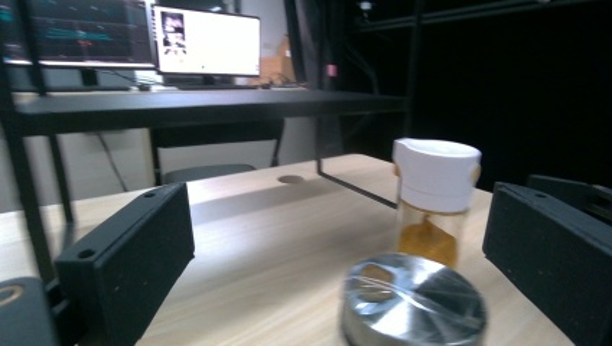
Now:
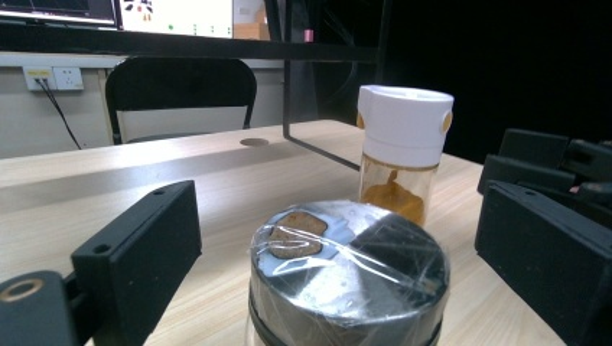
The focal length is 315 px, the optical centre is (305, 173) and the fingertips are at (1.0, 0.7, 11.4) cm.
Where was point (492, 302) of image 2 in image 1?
[527, 336]
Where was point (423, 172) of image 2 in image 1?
[455, 216]
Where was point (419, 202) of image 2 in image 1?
[452, 240]
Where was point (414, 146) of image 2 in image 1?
[446, 194]
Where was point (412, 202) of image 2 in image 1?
[445, 241]
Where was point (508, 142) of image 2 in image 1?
[533, 185]
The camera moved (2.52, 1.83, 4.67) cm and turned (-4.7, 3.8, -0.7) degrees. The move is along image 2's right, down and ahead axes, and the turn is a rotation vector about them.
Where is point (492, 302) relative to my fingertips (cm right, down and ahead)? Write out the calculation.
Same point in image 1: (527, 336)
Lens distortion: small
With the camera's turn undone = (527, 336) rotated by (4.7, -3.8, 0.7) degrees = (488, 301)
Disparity in x = 488 - 492 = -4 px, too small to triangulate
Depth by eye ≈ 25.5 cm
Right of the camera ≈ 15.3 cm
Down from the camera ≈ 10.5 cm
From the fingertips = (right, down, depth) - fingertips = (15.3, 10.5, 25.5) - (1.0, 0.7, 11.4) = (14.3, 9.8, 14.1) cm
Between the fingers? no
